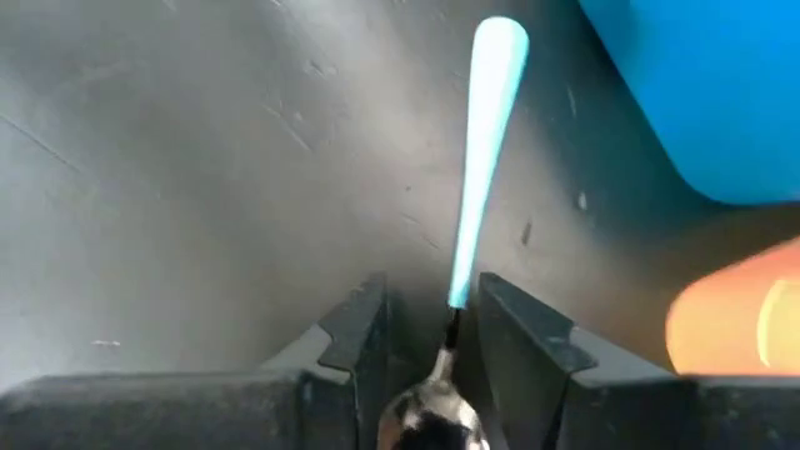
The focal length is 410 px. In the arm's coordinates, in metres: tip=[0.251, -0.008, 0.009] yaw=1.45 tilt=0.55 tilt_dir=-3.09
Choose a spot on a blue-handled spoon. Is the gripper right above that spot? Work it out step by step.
Blue-handled spoon: at (485, 149)
Spot straight below the gripper: (440, 296)
Offset right in the picture ≈ 0.016 m
Offset up in the picture ≈ 0.046 m
Picture right, in the arm's axes = (cos(yaw), sin(yaw)) = (cos(1.45), sin(1.45)) = (0.121, 0.993)
Picture up, in the arm's axes = (-sin(yaw), cos(yaw)) = (-0.993, 0.121)
Move = offset right × picture right + offset up × picture up = 0.016 × (0.121, 0.993) + 0.046 × (-0.993, 0.121) = (-0.044, 0.021) m
Goal = tip + move = (0.251, -0.008) + (-0.044, 0.021) = (0.207, 0.013) m
Length of the move = √((-0.044)² + 0.021²) = 0.049 m
Lined up (within 0.02 m)? 0.049 ≥ 0.02, so no
